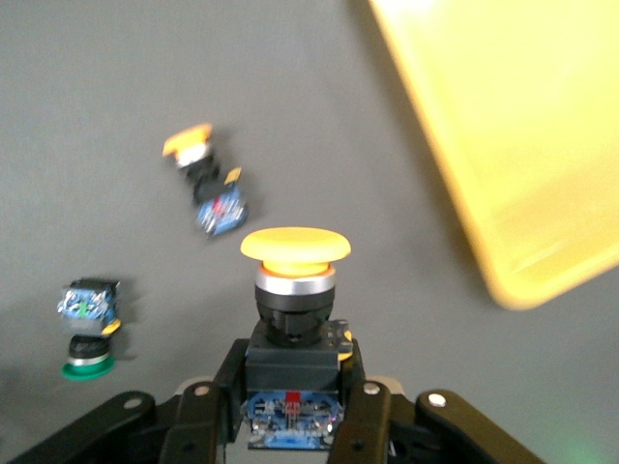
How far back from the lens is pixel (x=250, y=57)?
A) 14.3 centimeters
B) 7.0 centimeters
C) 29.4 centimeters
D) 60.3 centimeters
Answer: C
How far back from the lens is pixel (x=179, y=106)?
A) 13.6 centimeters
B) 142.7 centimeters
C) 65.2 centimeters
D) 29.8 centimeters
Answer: D
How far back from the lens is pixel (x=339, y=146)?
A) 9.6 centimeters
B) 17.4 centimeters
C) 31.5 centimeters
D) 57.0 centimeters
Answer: C
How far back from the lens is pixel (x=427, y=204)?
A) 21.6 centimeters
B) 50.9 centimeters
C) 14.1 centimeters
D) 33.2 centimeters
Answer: D
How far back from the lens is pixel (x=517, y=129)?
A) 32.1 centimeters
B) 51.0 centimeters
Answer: A
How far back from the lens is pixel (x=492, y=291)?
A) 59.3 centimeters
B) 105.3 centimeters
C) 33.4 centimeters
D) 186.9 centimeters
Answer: C
